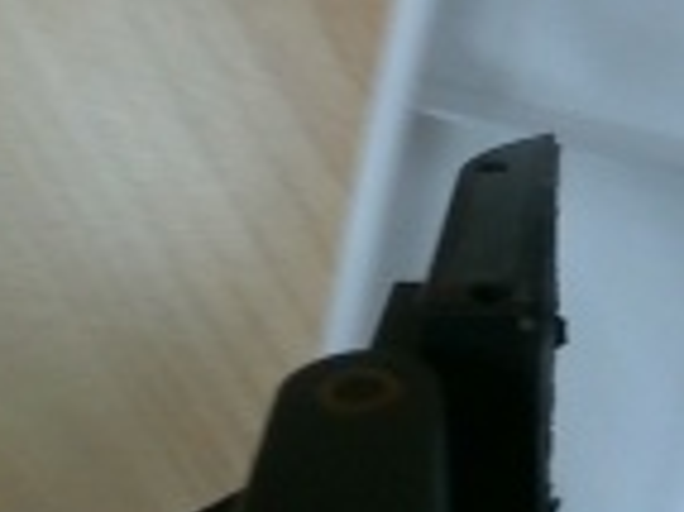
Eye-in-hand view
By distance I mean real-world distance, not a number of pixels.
spatial distance the point at <633, 299> to the point at <318, 232>:
5.9 centimeters
the point at <633, 299> distance to camera:
18.9 centimeters
the point at <590, 399> camera distance:
19.6 centimeters
est. distance the point at <21, 112> to the point at <294, 7>:
4.9 centimeters
camera depth of the point at <318, 232>:
19.0 centimeters
estimated depth of the point at <203, 55>:
18.2 centimeters
